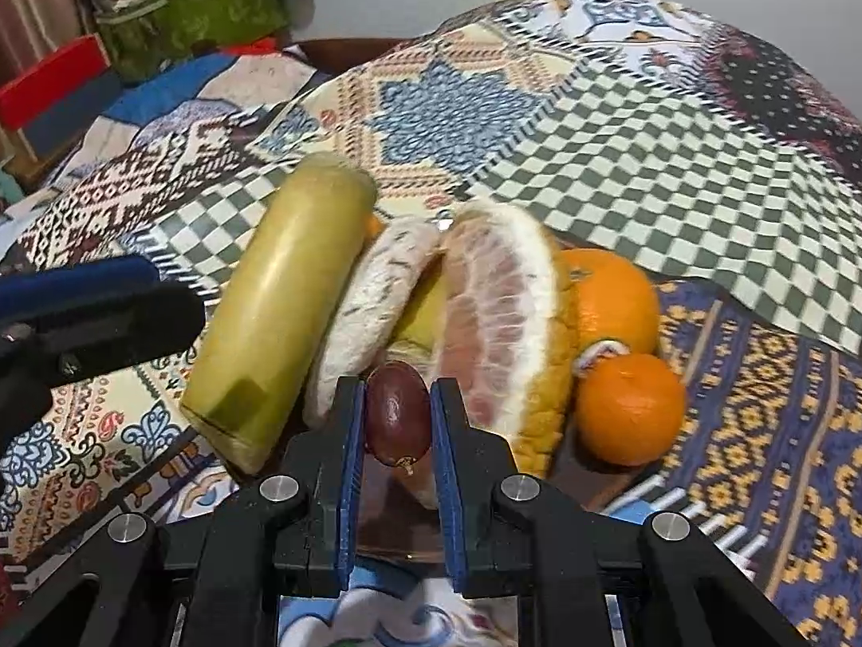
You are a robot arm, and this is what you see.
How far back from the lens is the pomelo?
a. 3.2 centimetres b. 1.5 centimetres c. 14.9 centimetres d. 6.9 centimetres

c.

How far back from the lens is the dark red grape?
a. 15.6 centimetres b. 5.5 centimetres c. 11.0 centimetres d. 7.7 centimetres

c.

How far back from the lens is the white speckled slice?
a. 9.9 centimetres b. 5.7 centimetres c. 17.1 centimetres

c.

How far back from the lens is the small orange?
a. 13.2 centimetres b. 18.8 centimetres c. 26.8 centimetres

a.

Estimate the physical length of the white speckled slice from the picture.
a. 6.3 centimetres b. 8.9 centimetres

b.

